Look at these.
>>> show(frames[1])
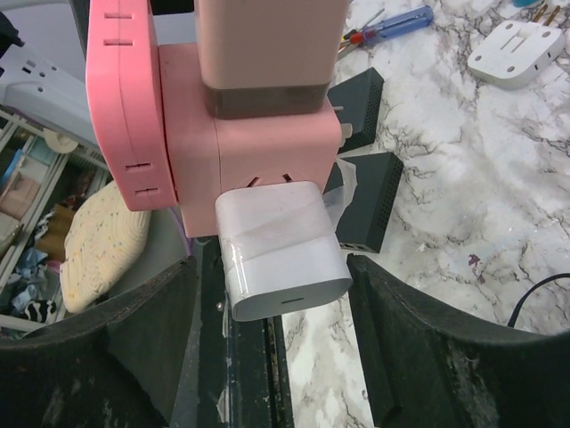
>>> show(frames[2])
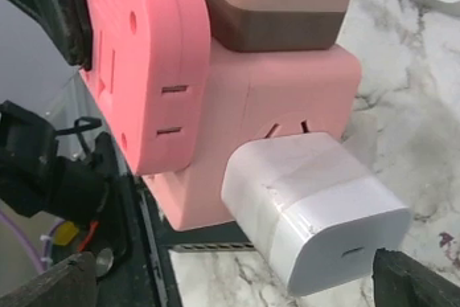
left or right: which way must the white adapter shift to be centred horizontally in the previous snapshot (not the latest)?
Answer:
left
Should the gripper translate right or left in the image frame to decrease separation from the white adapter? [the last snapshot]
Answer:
right
